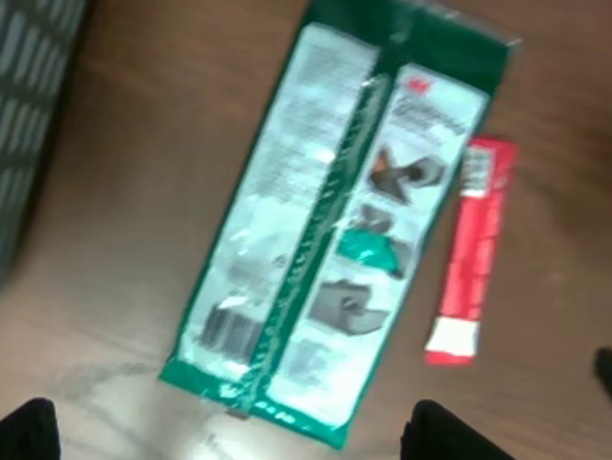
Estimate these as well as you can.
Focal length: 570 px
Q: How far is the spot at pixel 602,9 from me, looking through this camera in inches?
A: It's about 15.9 in away.
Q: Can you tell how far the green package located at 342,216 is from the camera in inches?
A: The green package located at 342,216 sits about 15.1 in away.
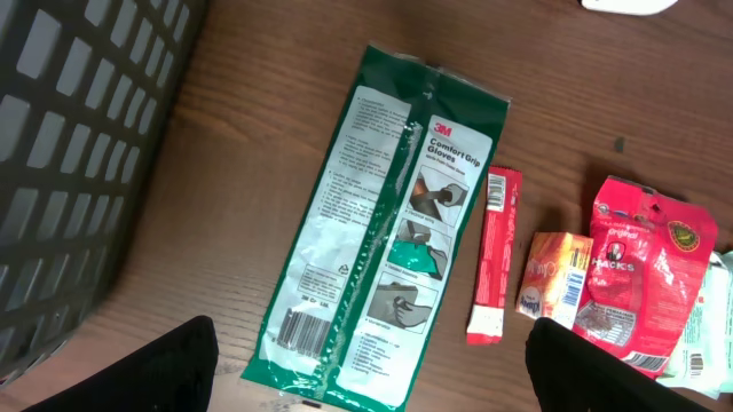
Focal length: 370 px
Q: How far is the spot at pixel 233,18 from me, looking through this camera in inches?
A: It's about 12.7 in away.
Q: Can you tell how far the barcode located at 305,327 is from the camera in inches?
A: The barcode located at 305,327 sits about 11.8 in away.
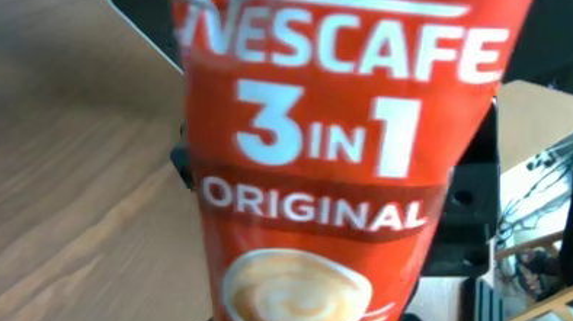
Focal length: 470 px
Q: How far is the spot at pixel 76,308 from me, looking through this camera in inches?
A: It's about 13.3 in away.
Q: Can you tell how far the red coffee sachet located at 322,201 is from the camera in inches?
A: The red coffee sachet located at 322,201 sits about 2.4 in away.
